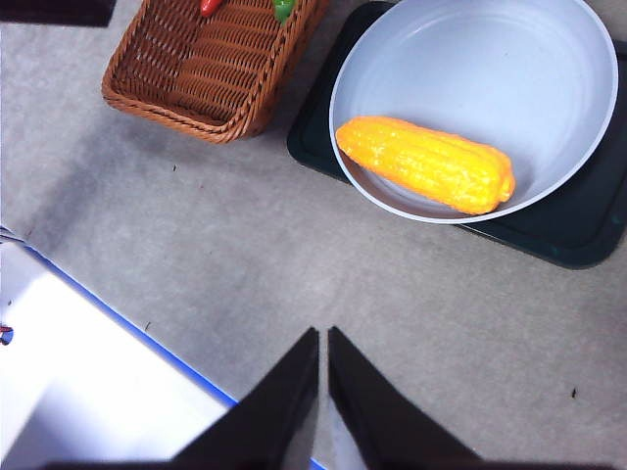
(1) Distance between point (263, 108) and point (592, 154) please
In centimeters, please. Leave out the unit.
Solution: 24.9
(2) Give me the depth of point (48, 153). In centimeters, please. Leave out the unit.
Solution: 53.5
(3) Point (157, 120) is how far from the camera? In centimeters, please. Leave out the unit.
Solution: 38.8
